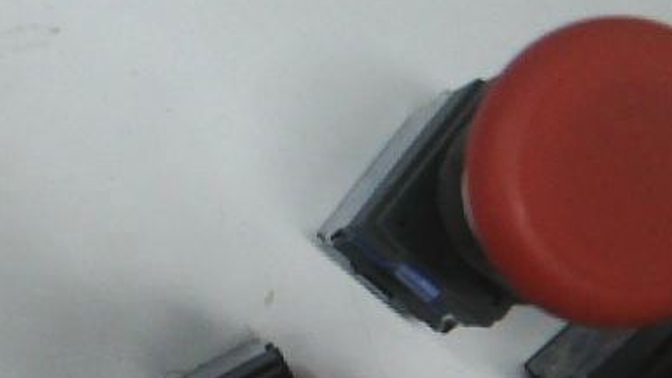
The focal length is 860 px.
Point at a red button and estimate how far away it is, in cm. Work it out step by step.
Location: (616, 168)
Opposite edges: (615, 18), (615, 326)
Apparent size = 326 - 18 = 308 px
Real size ≈ 3.8 cm
Distance = focal length × real size / apparent size = 860 × 3.8 / 308 = 10.6 cm
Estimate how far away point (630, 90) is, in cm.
10.6
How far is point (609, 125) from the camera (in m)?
0.11
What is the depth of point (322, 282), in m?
0.18
